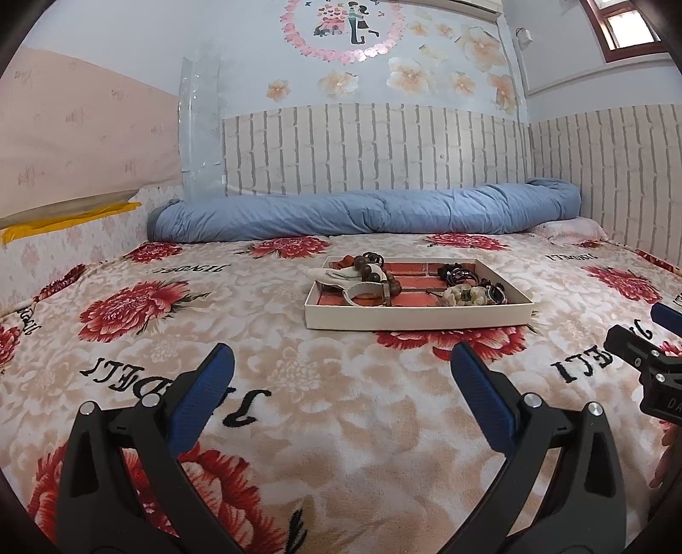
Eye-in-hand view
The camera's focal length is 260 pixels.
Looking through the camera, the jewelry tray at (420, 317) is about 319mm away.
The spot at pixel (411, 272) sits 540mm from the camera.
A string stretched from the spot at pixel (377, 472) to the bed at (299, 383) would measure 123mm.
Of the bed at (299, 383) and the spot at pixel (386, 181), the camera is farther from the spot at pixel (386, 181).
Between the spot at pixel (377, 472) and the spot at pixel (267, 168), the one closer to the camera is the spot at pixel (377, 472).
The distance from the camera to the spot at pixel (496, 432) is 63mm.
distance from the spot at pixel (496, 432) to the spot at pixel (386, 181) is roughly 1353mm
